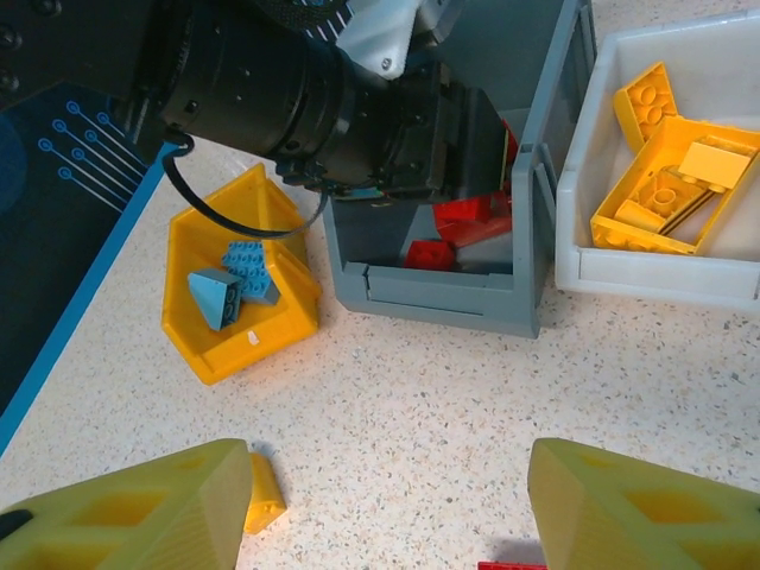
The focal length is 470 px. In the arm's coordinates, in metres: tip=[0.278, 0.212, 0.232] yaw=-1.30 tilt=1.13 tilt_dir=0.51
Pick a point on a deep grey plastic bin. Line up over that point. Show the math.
Deep grey plastic bin: pixel (438, 303)
Spot straight below the gripper: (565, 556)
Offset right in the picture ≈ -0.042 m
Offset up in the picture ≈ 0.148 m
Picture right, in the arm's axes = (cos(yaw), sin(yaw)) = (cos(-1.30), sin(-1.30)) = (0.267, -0.964)
Picture up, in the arm's axes = (-sin(yaw), cos(yaw)) = (0.964, 0.267)
Move = offset right · picture right + offset up · picture up = -0.042 · (0.267, -0.964) + 0.148 · (0.964, 0.267) = (0.131, 0.080) m
Goal = tip + move = (0.278, 0.212) + (0.131, 0.080) = (0.409, 0.292) m
Length of the move = √(0.131² + 0.080²) = 0.153 m
Lined up before moving (within 0.02 m)? 0.153 ≥ 0.02, so no
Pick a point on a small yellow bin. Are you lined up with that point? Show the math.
Small yellow bin: pixel (238, 344)
Spot straight below the gripper: (565, 556)
Offset right in the picture ≈ -0.227 m
Offset up in the picture ≈ 0.166 m
Picture right, in the arm's axes = (cos(yaw), sin(yaw)) = (cos(-1.30), sin(-1.30)) = (0.267, -0.964)
Picture up, in the arm's axes = (-sin(yaw), cos(yaw)) = (0.964, 0.267)
Move = offset right · picture right + offset up · picture up = -0.227 · (0.267, -0.964) + 0.166 · (0.964, 0.267) = (0.099, 0.263) m
Goal = tip + move = (0.278, 0.212) + (0.099, 0.263) = (0.377, 0.475) m
Length of the move = √(0.099² + 0.263²) = 0.281 m
Lined up (within 0.02 m)? 0.281 ≥ 0.02, so no
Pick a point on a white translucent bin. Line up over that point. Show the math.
White translucent bin: pixel (641, 278)
Spot straight below the gripper: (565, 556)
Offset right in the picture ≈ 0.080 m
Offset up in the picture ≈ 0.135 m
Picture right, in the arm's axes = (cos(yaw), sin(yaw)) = (cos(-1.30), sin(-1.30)) = (0.267, -0.964)
Picture up, in the arm's axes = (-sin(yaw), cos(yaw)) = (0.964, 0.267)
Move = offset right · picture right + offset up · picture up = 0.080 · (0.267, -0.964) + 0.135 · (0.964, 0.267) = (0.151, -0.041) m
Goal = tip + move = (0.278, 0.212) + (0.151, -0.041) = (0.429, 0.171) m
Length of the move = √(0.151² + (-0.041)²) = 0.156 m
Lined up before moving (within 0.02 m)? 0.156 ≥ 0.02, so no
